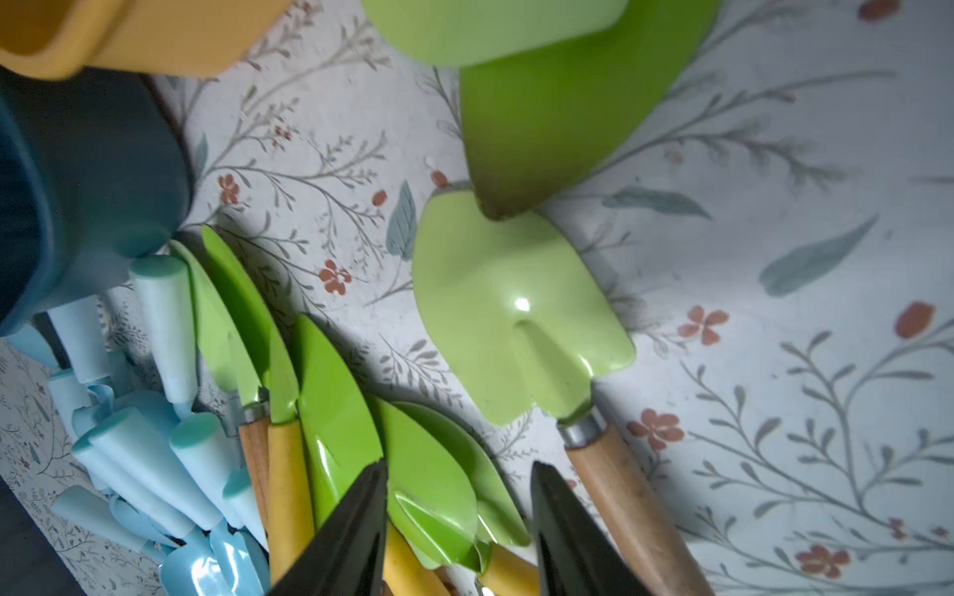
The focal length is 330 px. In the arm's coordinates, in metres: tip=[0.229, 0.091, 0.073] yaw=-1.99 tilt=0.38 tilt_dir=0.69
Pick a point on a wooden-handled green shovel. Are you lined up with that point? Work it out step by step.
Wooden-handled green shovel: pixel (516, 319)
Going straight down, the gripper lands at: (510, 374)
Error right in the image ≈ 0.000 m
Error up in the image ≈ 0.023 m
Image right, in the arm's axes = (cos(yaw), sin(yaw)) = (cos(-1.99), sin(-1.99)) = (-0.407, -0.913)
Image up, in the arm's axes = (-sin(yaw), cos(yaw)) = (0.913, -0.407)
Move = error right × image right + error up × image up = 0.000 × (-0.407, -0.913) + 0.023 × (0.913, -0.407) = (0.021, -0.009) m
Goal = tip + move = (0.229, 0.091) + (0.021, -0.009) = (0.250, 0.082) m
Length of the move = √(0.021² + (-0.009)²) = 0.023 m
Lined up (within 0.02 m)? 0.023 ≥ 0.02, so no
